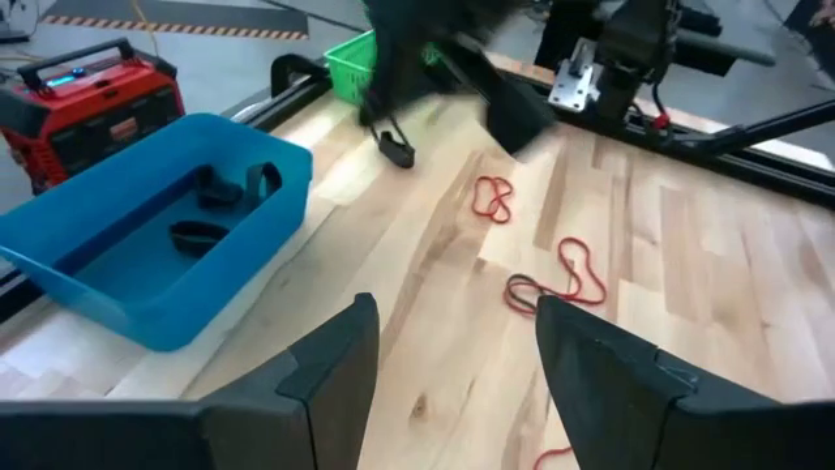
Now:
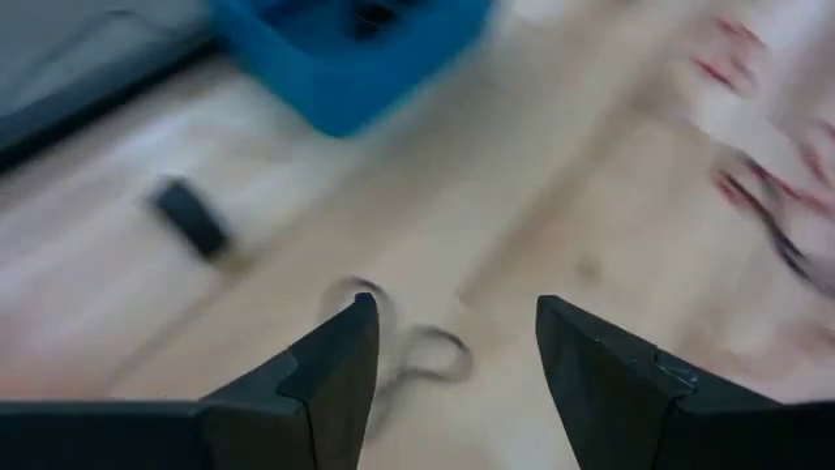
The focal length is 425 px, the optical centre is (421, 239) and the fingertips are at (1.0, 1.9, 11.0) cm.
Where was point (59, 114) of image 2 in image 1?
out of view
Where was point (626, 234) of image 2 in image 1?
[443, 367]
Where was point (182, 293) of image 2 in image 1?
out of view
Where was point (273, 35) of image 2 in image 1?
[81, 284]
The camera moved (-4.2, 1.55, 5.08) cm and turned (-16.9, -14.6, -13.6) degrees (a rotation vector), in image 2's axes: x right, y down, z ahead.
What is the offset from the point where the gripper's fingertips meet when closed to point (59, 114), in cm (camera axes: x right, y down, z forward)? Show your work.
In image 1: out of view, so can't triangulate
Depth by eye: about 24.0 cm
Right of the camera: about -20.8 cm
Down from the camera: about -7.2 cm
From the fingertips = (right, down, depth) - fingertips = (-20.8, -7.2, 24.0) - (1.0, 1.9, 11.0) = (-21.8, -9.1, 13.0) cm
Would the fingertips close on that exact spot? no
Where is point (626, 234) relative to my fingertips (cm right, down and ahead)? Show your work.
In image 1: (443, 367)
Lens distortion: small
With the camera's turn undone = (443, 367) rotated by (16.9, 14.6, 13.6) degrees = (535, 255)
Parallax in x = 535 - 626 = -91 px
Pixels from centre = 535 - 421 = 114 px
Depth = (focal length * move right - pixels from centre * move ahead) / parallax = (425 * (-4.2) - 114 * 5.08) / (-91) = (-1785 - 579.12) / (-91) = -2364.12 / (-91) = 26.0 cm
Right of the camera = (x - centre x) * depth / focal length = (626 - 421) * 26.0 / 425 = 12.5 cm
Down from the camera = (y - centre y) * depth / focal length = (234 - 239) * 26.0 / 425 = -0.3 cm
From the fingertips = (right, down, depth) - fingertips = (12.5, -0.3, 26.0) - (1.0, 1.9, 11.0) = (11.5, -2.2, 15.0) cm
Would the fingertips close on that exact spot? no
